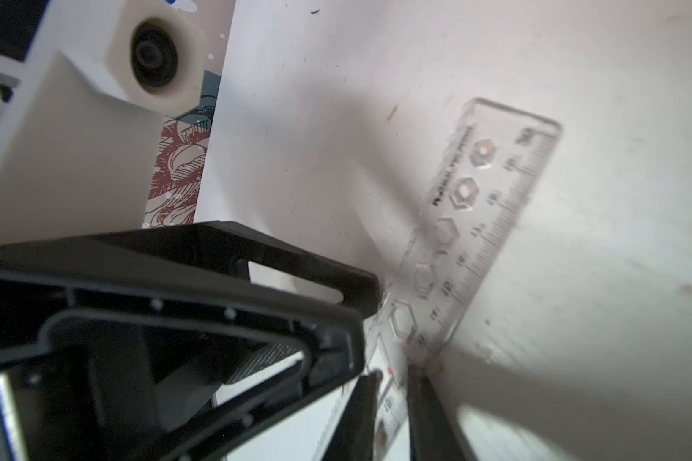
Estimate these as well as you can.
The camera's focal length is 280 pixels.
Operator: How much more must the gripper move forward for its fingers to be level with the ruler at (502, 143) (centimetres)? Digits only.
Robot: 1.8
Operator: The ruler: left or right of the hand?
Robot: right
Operator: need the TCP aimed at the ruler, camera frame up or down?
Robot: up
